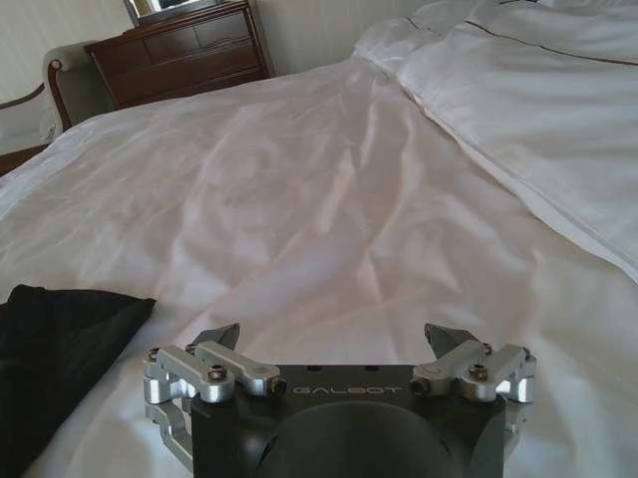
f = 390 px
(1) Compute the depth of the surface at (x=487, y=289) in camera coordinates.
Solution: 29.8 centimetres
(2) Estimate the distance that separates the surface at (x=300, y=117) and the surface at (x=347, y=39).
Solution: 267.6 centimetres
(3) Checking: how far is the surface at (x=352, y=182) from the surface at (x=487, y=289)?
Solution: 24.5 centimetres
(4) Please report the distance between the lens and the surface at (x=352, y=182).
Solution: 49.8 centimetres
(5) Could you estimate how far the surface at (x=75, y=143) is from the camera?
Solution: 114.0 centimetres
(6) For this photo, is the surface at (x=347, y=39) or the surface at (x=300, y=117) closer to the camera?
Solution: The surface at (x=300, y=117)
